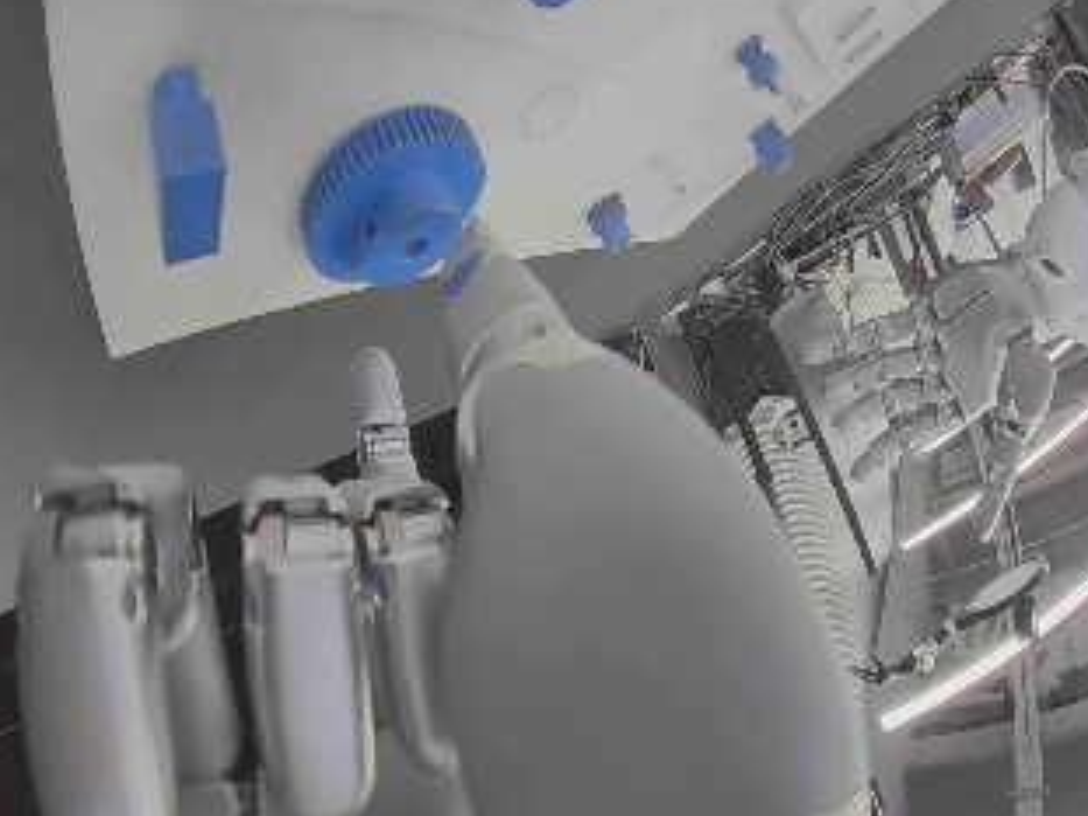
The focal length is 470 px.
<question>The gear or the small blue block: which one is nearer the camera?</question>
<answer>the small blue block</answer>
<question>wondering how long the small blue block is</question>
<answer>3.2 centimeters</answer>
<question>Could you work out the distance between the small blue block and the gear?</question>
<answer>6.5 centimeters</answer>
